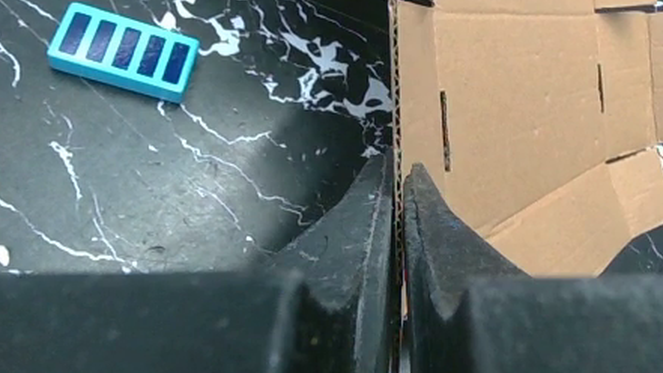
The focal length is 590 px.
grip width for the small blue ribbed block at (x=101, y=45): 1.2 in
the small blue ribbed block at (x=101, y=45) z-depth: 10.2 in
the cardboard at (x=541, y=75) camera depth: 10.7 in
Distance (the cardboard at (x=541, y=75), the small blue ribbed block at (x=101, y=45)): 7.8 in
